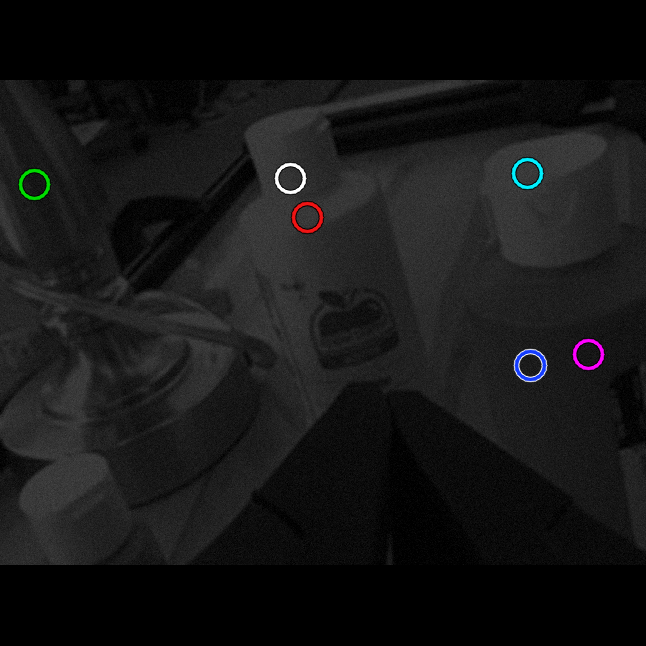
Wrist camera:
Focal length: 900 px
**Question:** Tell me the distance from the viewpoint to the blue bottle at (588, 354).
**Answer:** 20.9cm

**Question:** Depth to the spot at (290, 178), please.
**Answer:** 29.2cm

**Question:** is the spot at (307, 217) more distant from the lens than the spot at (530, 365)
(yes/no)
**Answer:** yes

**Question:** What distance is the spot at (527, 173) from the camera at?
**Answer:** 21.1cm

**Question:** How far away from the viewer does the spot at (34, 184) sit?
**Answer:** 39.3cm

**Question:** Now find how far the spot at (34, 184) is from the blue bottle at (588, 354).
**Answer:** 27.2cm

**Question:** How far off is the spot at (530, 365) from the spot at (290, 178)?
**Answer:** 11.3cm

